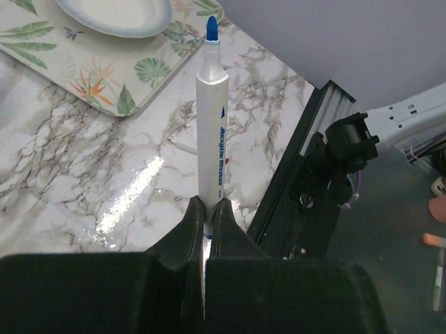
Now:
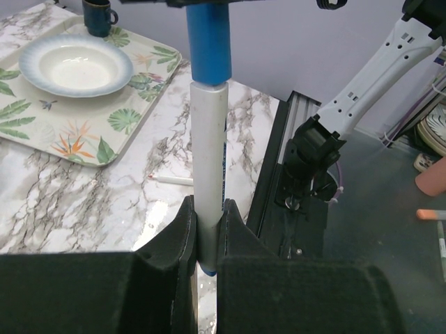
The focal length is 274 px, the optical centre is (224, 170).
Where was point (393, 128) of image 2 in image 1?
[422, 145]
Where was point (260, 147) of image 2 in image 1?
[285, 133]
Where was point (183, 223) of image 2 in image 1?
on the gripper
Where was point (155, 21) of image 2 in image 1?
out of view
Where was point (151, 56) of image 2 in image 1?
[191, 4]
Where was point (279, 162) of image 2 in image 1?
[302, 154]
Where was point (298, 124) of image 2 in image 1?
[329, 117]
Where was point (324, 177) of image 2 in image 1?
[341, 179]
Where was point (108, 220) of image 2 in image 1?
[117, 178]
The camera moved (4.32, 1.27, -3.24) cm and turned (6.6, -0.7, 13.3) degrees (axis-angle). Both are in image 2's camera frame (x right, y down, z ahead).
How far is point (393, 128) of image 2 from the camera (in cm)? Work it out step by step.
In image 1: (422, 145)
Lens distortion: small
Corrected for the turn = (422, 145) rotated by (-6.6, 0.7, -13.3) degrees = (417, 131)
Shift in x = 417 - 393 = 24 px
Pixels from centre = 417 - 224 = 193 px
Depth = (focal length * move right - pixels from centre * move ahead) / shift = (274 * 4.32 - 193 * (-3.24)) / 24 = (1183.68 - (-625.32)) / 24 = 1809 / 24 = 75.4 cm
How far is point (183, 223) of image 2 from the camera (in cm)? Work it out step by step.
In image 1: it moves with the camera, so can't triangulate
Depth: about 10.5 cm
